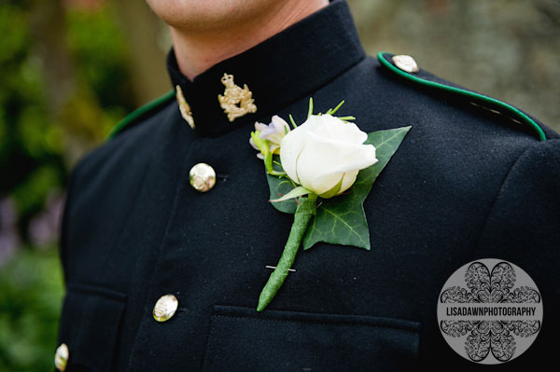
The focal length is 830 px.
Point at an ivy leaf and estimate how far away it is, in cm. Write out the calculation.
Pixel: (349, 206)
Opposite edges: (310, 247), (398, 128)
Span in pixels = √((398 − 310)² + (247 − 128)²) = 148 px
Real span ≈ 10.5 cm
Distance from the camera = focal length × real span / span in pixels = 830 × 10.5 / 148 = 58.9 cm
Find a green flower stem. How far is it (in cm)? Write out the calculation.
Pixel: (288, 250)
Opposite edges: (261, 310), (314, 194)
Span in pixels = √((314 − 261)² + (310 − 194)²) = 128 px
Real span ≈ 9.0 cm
Distance from the camera = focal length × real span / span in pixels = 830 × 9.0 / 128 = 58.4 cm
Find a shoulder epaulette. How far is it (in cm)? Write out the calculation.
Pixel: (441, 85)
Opposite edges: (377, 55), (545, 135)
Span in pixels = √((545 − 377)² + (135 − 55)²) = 186 px
Real span ≈ 14.7 cm
Distance from the camera = focal length × real span / span in pixels = 830 × 14.7 / 186 = 65.6 cm
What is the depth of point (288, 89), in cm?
65.8
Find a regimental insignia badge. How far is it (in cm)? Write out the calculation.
Pixel: (235, 99)
Opposite edges: (223, 75), (244, 115)
Span in pixels = √((244 − 223)² + (115 − 75)²) = 45 px
Real span ≈ 3.6 cm
Distance from the camera = focal length × real span / span in pixels = 830 × 3.6 / 45 = 66.4 cm
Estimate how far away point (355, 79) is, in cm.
66.8
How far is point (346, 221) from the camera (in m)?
0.584
